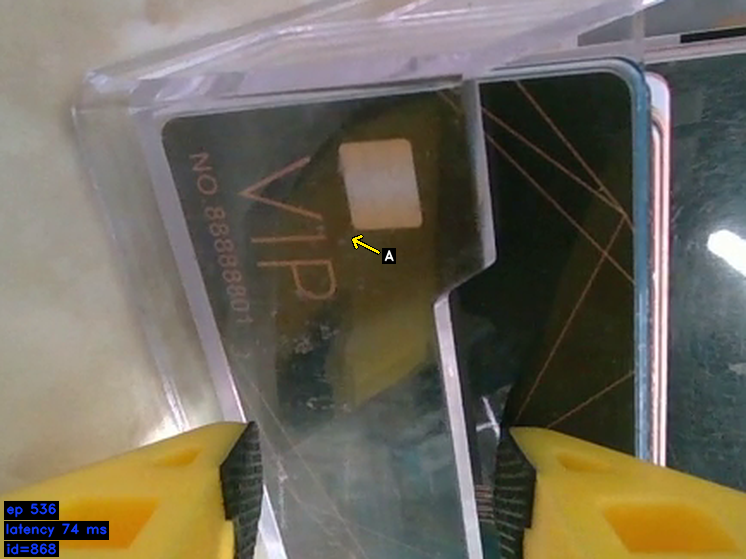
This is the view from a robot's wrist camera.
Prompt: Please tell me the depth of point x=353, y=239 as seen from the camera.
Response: 7.8 cm

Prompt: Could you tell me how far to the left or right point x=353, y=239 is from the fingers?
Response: left 0.3 cm

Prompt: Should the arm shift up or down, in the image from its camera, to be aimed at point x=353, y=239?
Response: up

